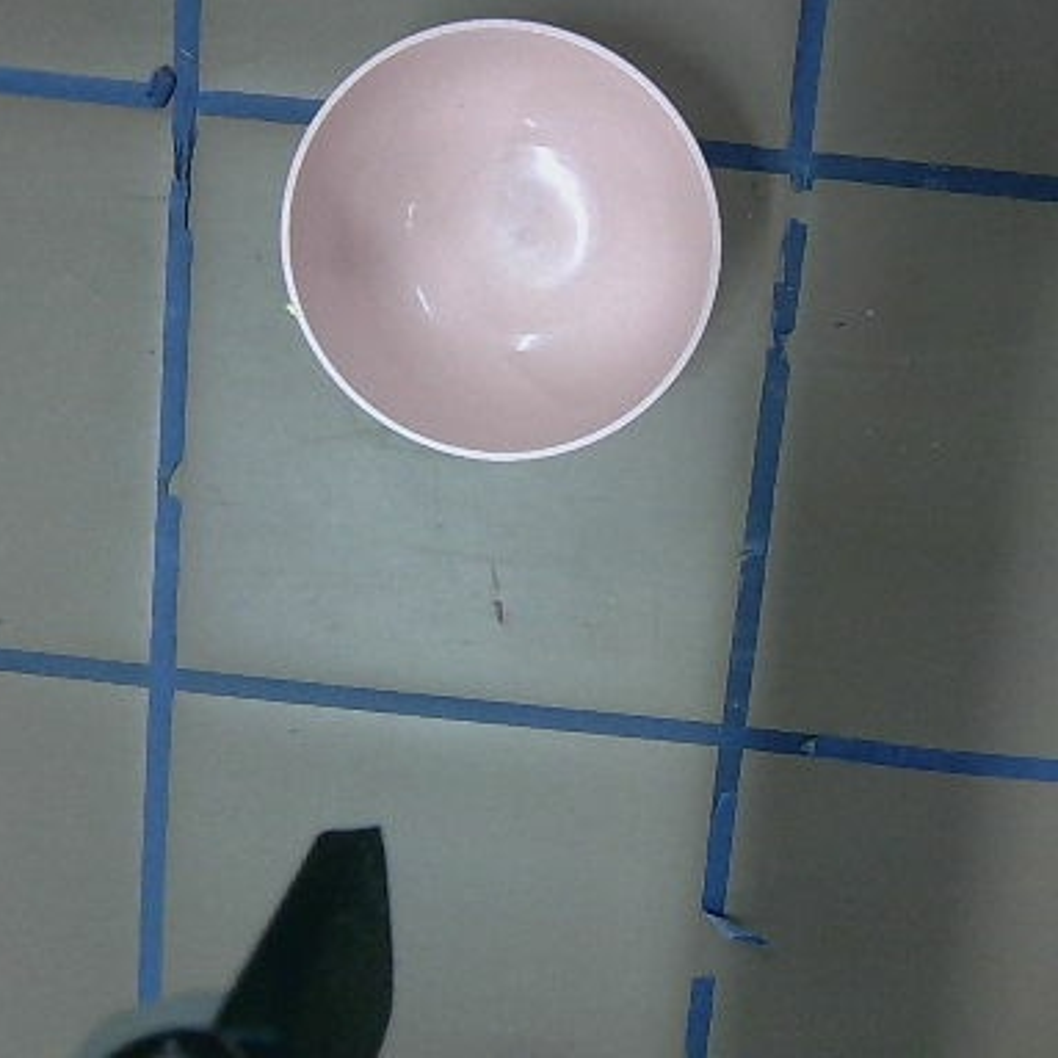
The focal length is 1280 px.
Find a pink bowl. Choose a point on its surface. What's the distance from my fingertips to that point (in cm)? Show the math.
Where the fingertips would meet: at (769, 858), depth ≈ 16.0 cm
Pink bowl: at (501, 208), depth ≈ 49.2 cm
Forward = object depth - fingertip depth = 49.2 - 16.0 = 33.2 cm
Right of the fingertips ≈ -7.9 cm
Down from the fingertips ≈ -12.9 cm
Distance = √(forward² + right² + down²) = √(33.2² + (-7.9)² + (-12.9)²) = 36.5 cm
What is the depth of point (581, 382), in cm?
48.7
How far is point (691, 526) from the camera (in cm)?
52.0
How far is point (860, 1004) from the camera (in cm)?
55.5
